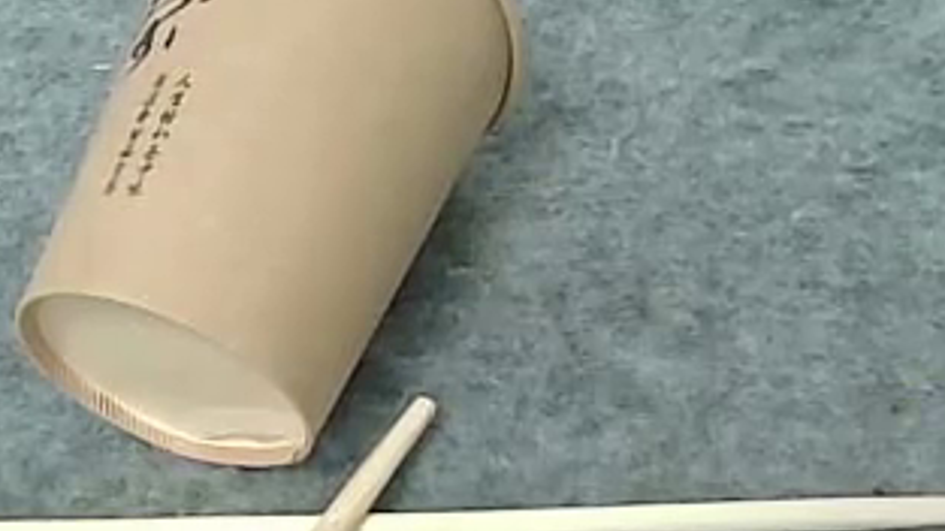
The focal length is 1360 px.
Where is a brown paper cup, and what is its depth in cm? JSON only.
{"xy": [309, 82], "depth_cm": 20.9}
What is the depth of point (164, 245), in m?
0.200
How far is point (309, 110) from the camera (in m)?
0.208
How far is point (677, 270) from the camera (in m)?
0.249
